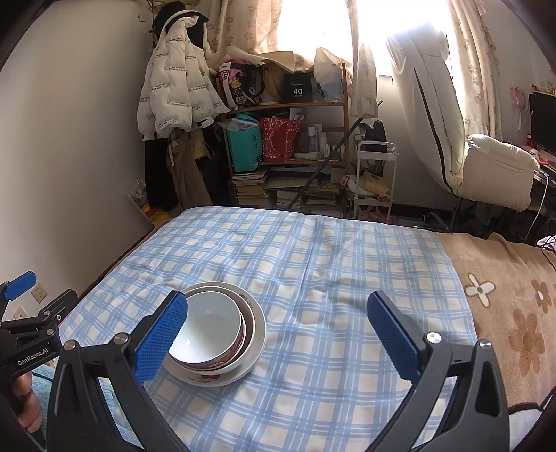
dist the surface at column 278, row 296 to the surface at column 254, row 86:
43 inches
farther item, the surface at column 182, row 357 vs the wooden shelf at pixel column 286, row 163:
the wooden shelf at pixel column 286, row 163
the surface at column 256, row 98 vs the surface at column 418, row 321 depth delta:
29 inches
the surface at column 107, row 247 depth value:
40 inches
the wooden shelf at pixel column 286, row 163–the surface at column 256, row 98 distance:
16 inches
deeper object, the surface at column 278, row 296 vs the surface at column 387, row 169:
the surface at column 387, row 169
